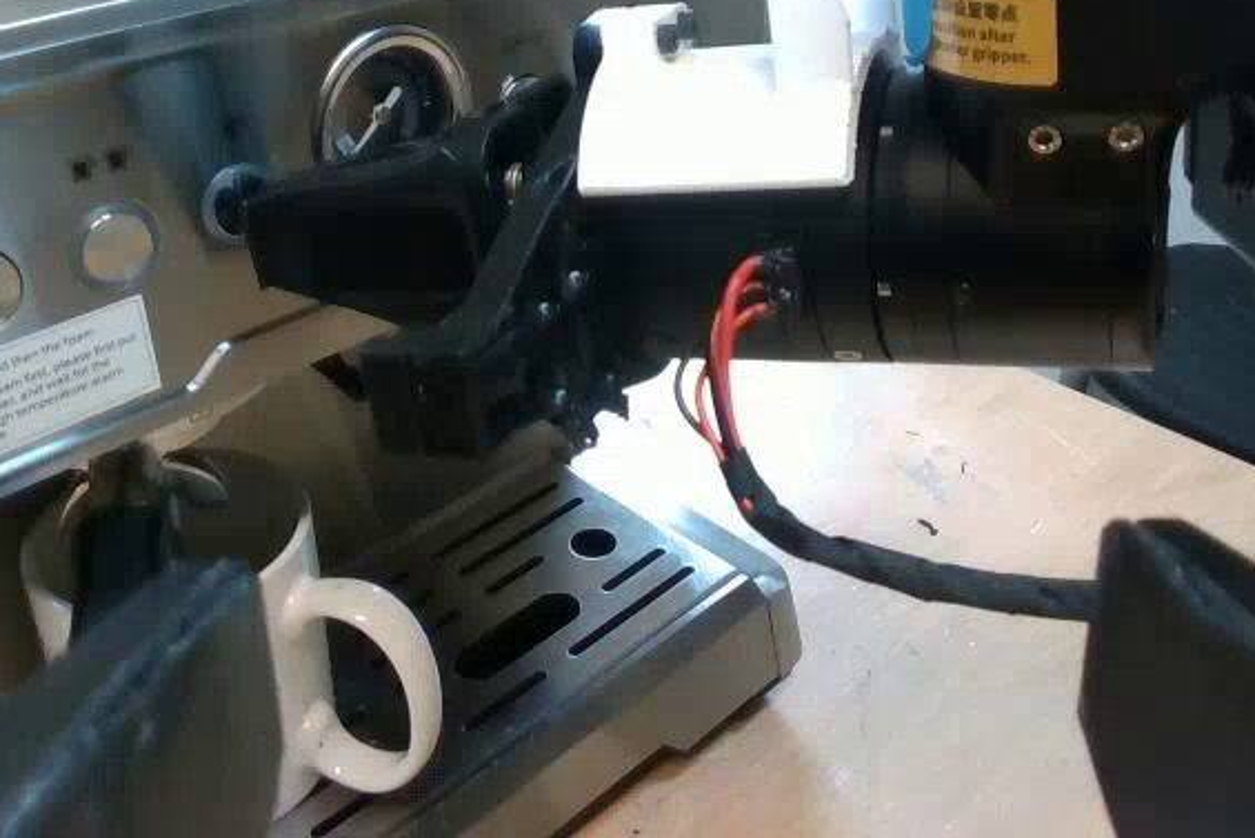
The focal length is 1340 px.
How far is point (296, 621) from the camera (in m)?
0.388
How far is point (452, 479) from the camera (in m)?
0.547
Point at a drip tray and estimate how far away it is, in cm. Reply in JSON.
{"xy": [600, 636], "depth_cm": 49.1}
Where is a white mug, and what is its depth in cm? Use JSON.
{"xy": [263, 527], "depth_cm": 39.5}
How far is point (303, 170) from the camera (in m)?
0.311
